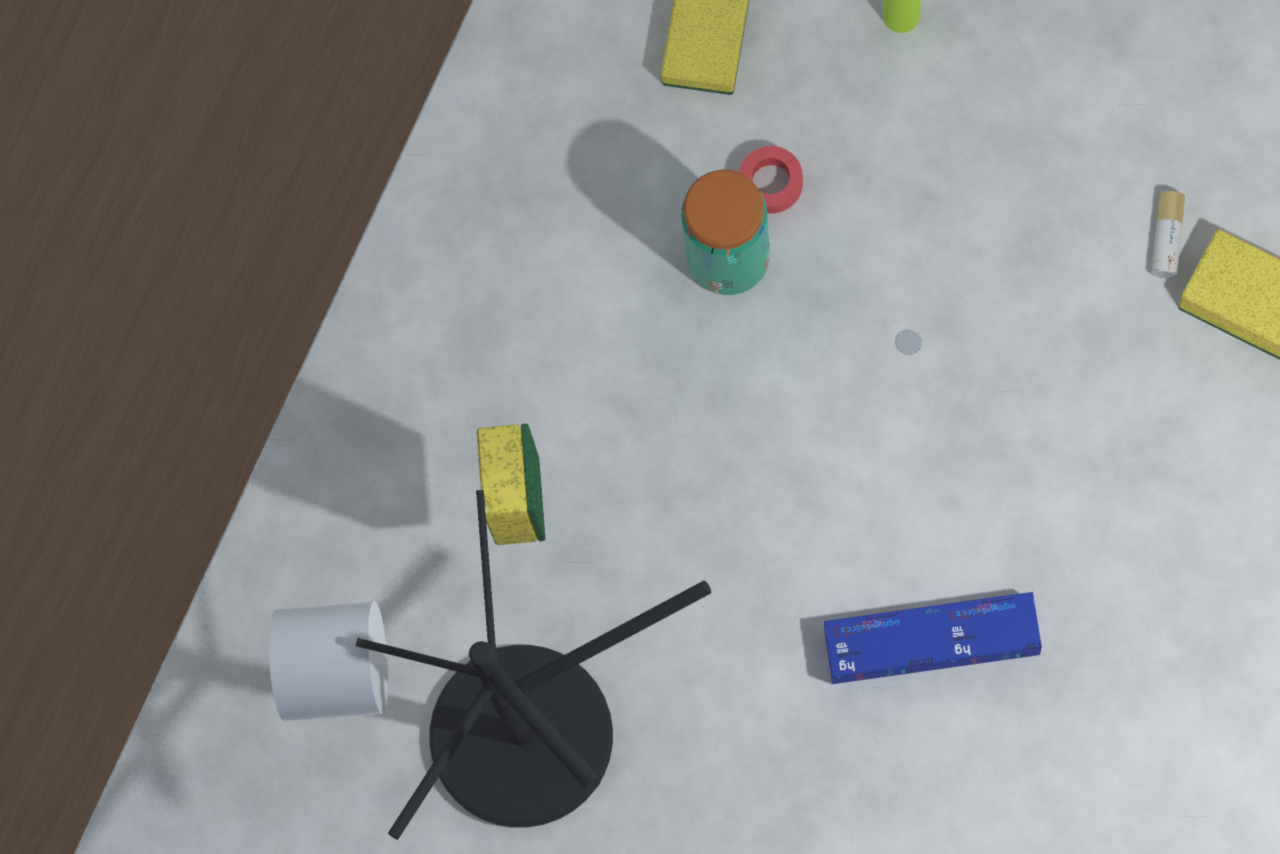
What would you say the width of the jar is, in feet? Number only.
0.2

What is the length of the box near x=932, y=638 at its widest or tallest, whichever is longer, in feet? Number only.
0.6

Does the box near x=932, y=638 have a width larger than 0.096ft?
yes

The roll of tape near x=783, y=162 from the coin near x=908, y=342, distance, in feet? Number only.
0.6

